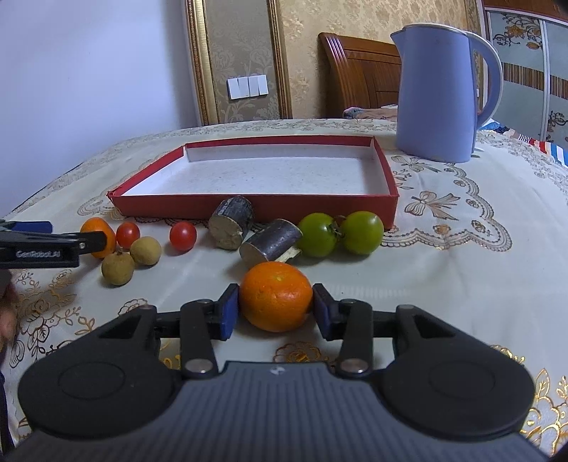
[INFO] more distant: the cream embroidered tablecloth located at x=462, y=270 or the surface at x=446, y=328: cream embroidered tablecloth located at x=462, y=270
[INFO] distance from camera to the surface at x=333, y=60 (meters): 1.074
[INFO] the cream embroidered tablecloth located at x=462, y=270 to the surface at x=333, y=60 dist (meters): 1.233
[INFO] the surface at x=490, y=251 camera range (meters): 0.175
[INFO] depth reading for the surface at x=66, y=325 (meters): 0.150
